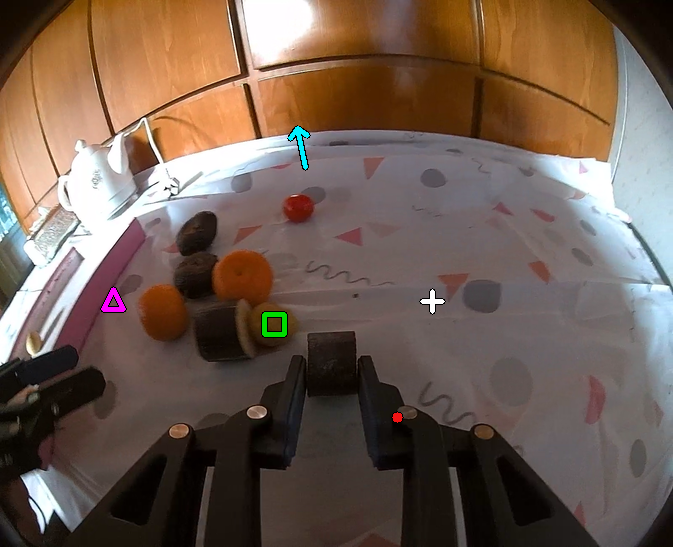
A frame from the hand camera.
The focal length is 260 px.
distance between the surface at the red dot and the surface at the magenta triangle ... 26.3 cm
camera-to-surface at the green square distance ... 13.9 cm
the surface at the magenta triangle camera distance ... 18.9 cm
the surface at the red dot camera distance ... 7.5 cm
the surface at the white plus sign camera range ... 16.0 cm
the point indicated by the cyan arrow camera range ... 38.3 cm
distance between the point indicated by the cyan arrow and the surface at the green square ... 39.0 cm
